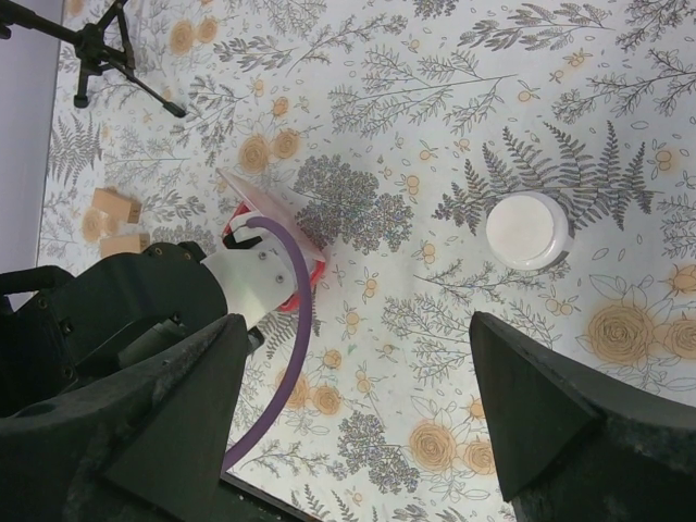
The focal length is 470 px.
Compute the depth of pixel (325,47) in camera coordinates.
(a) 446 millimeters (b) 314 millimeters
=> (a) 446 millimeters
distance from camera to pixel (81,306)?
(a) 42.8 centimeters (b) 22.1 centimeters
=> (b) 22.1 centimeters
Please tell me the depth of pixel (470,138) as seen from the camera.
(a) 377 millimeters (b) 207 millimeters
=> (a) 377 millimeters
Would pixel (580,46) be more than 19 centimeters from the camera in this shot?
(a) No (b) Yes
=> (b) Yes
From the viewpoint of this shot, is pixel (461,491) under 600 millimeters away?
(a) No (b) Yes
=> (b) Yes
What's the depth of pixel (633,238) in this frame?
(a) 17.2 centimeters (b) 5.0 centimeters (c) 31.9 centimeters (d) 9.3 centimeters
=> (c) 31.9 centimeters
